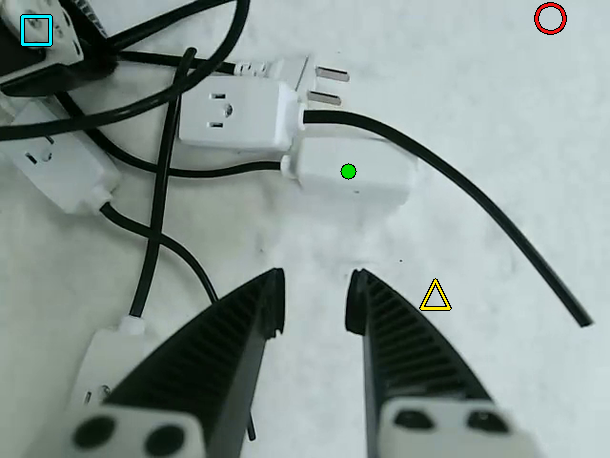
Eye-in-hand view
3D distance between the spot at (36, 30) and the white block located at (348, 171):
11.6 centimeters
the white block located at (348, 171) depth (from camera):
17.1 centimeters
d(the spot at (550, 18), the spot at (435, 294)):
13.7 centimeters
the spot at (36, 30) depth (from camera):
13.9 centimeters
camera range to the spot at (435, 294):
19.3 centimeters
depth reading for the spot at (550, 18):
19.7 centimeters
